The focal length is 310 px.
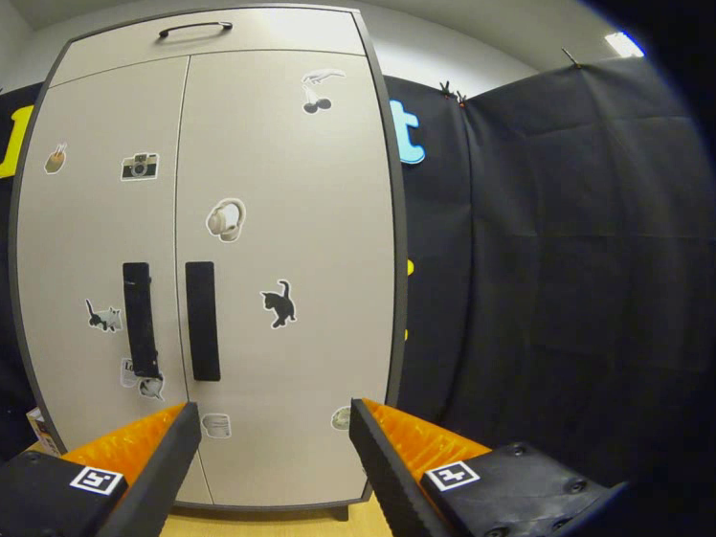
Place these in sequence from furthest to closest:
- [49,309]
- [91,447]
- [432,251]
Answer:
1. [432,251]
2. [49,309]
3. [91,447]

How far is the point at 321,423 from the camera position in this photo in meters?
0.34

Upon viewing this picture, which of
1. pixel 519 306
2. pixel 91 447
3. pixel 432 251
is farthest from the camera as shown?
pixel 432 251

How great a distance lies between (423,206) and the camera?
112.0 cm

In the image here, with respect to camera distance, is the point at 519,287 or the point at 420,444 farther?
the point at 519,287

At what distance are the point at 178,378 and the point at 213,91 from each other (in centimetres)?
40.8

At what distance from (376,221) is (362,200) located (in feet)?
0.10

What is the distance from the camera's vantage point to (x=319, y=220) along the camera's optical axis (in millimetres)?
333

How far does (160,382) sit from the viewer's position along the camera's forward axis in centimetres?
28.4

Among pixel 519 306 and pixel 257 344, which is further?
pixel 519 306

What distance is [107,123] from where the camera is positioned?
9.76 inches

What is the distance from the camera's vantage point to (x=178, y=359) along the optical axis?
290 mm

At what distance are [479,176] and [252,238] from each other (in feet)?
3.25

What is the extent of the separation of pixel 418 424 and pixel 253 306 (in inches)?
9.66

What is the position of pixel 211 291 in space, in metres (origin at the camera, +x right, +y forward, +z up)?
(-0.147, 0.281, -0.027)

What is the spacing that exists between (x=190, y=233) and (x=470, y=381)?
103.7 centimetres

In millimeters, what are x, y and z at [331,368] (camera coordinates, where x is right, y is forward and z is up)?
(-26, 344, -133)

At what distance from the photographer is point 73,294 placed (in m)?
0.24

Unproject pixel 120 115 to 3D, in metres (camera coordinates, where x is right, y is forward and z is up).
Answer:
(-0.282, 0.253, 0.230)

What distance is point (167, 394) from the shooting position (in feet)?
0.94

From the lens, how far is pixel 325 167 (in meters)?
0.33

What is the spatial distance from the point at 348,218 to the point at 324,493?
464mm

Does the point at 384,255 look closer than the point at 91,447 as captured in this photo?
No
